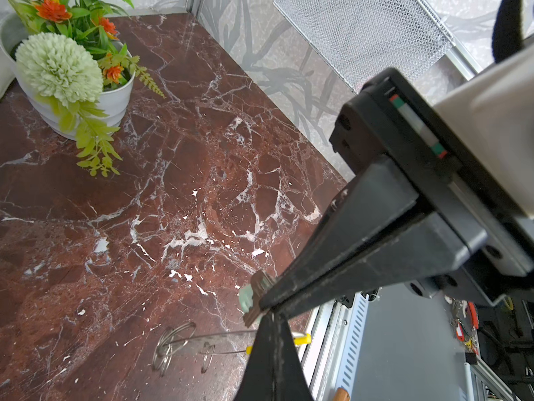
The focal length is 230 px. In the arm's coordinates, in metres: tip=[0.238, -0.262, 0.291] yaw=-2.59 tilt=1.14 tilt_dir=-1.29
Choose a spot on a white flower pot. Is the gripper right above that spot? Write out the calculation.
White flower pot: pixel (11, 32)
Going straight down, the gripper lands at: (162, 354)
Gap right in the image ≈ -0.259 m
Gap up in the image ≈ 0.292 m
Image right, in the arm's axes = (cos(yaw), sin(yaw)) = (cos(-2.59), sin(-2.59)) = (-0.852, -0.524)
Image up, in the arm's axes = (-sin(yaw), cos(yaw)) = (0.524, -0.852)
Move = gap right * image right + gap up * image up = -0.259 * (-0.852, -0.524) + 0.292 * (0.524, -0.852) = (0.374, -0.113) m
Goal = tip + move = (0.238, -0.262) + (0.374, -0.113) = (0.612, -0.375) m
Length of the move = sqrt(0.374^2 + (-0.113)^2) = 0.391 m
Lined up (within 0.02 m)? 0.391 >= 0.02, so no
